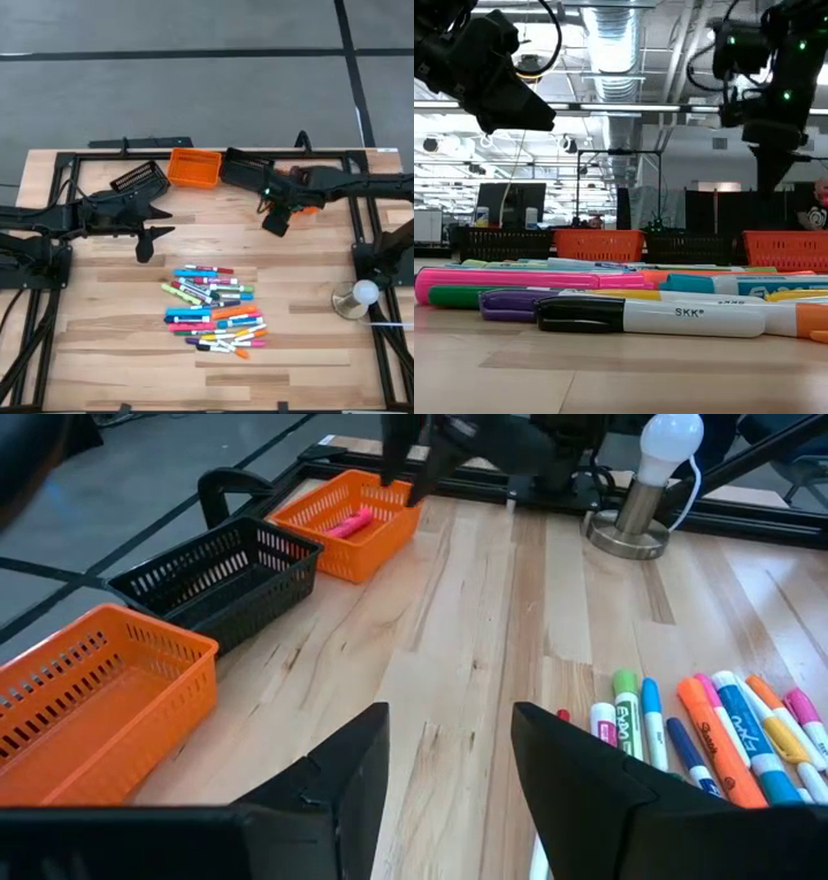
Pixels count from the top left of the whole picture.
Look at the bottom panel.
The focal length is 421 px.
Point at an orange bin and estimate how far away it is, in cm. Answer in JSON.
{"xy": [375, 538], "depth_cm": 43.0}
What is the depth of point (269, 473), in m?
2.72
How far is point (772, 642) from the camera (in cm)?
40.4
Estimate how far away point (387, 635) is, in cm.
39.0
